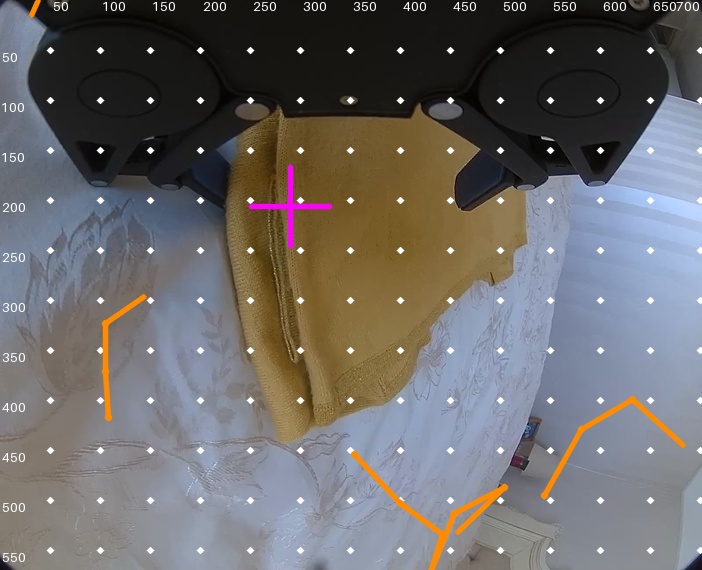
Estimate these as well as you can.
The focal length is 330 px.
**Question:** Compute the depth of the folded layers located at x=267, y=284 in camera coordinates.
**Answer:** I'd estimate 12.8 cm.

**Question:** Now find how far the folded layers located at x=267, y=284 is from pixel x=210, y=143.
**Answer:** The distance is about 7.0 cm.

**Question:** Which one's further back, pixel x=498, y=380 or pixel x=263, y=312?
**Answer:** Pixel x=498, y=380 is deeper.

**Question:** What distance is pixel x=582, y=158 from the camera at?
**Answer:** 6.3 cm or so.

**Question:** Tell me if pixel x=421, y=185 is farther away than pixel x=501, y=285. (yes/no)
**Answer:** no

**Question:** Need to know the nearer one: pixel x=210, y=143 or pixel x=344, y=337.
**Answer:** Pixel x=210, y=143.

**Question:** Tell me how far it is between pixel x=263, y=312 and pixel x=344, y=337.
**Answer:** Around 5.3 cm, point to point.

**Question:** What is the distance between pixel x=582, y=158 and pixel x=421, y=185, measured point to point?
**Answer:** The distance is about 13.9 cm.

